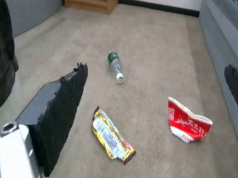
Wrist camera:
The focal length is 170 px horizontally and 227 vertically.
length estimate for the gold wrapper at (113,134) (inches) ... 7.1
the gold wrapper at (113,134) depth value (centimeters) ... 56.5
